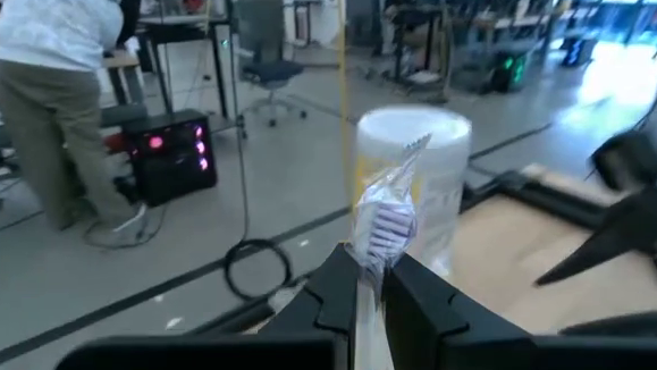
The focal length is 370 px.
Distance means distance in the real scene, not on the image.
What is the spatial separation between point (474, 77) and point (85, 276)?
4316mm

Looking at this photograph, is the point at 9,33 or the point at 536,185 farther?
the point at 9,33

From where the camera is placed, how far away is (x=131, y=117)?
86.18 inches

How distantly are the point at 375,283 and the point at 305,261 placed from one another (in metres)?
1.716

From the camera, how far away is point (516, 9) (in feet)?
13.941

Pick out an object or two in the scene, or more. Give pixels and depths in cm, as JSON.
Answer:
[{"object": "wrapped purple-bristled toothbrush", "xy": [386, 228], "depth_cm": 9.6}]

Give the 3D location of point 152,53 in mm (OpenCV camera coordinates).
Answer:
(-1278, -951, 2687)

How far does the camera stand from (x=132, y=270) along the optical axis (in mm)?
1716

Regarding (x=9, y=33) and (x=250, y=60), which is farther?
(x=250, y=60)

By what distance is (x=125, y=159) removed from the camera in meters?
2.315

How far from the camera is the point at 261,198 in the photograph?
231.5 centimetres

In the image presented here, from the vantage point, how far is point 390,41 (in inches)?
186.41

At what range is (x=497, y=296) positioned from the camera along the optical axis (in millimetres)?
433

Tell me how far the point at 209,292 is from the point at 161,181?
945mm

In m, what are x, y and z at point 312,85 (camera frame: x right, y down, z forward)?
(-0.197, -1.227, 4.583)

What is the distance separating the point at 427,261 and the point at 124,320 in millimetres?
1498

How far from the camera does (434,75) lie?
4.547 m

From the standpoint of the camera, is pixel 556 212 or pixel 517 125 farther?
pixel 517 125
